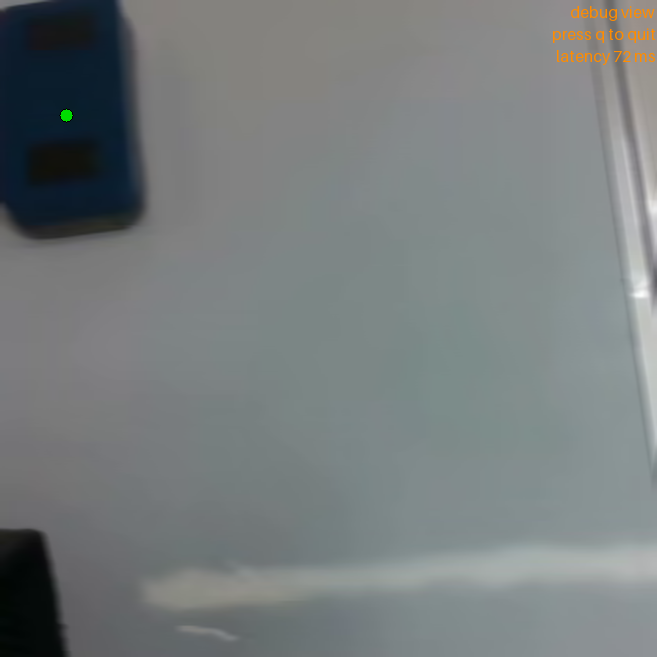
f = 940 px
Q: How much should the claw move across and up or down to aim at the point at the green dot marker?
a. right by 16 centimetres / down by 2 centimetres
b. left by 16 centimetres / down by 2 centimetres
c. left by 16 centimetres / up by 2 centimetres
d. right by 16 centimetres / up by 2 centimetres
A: c. left by 16 centimetres / up by 2 centimetres
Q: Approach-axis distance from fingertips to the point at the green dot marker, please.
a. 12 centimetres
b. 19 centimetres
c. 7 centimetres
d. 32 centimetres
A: d. 32 centimetres
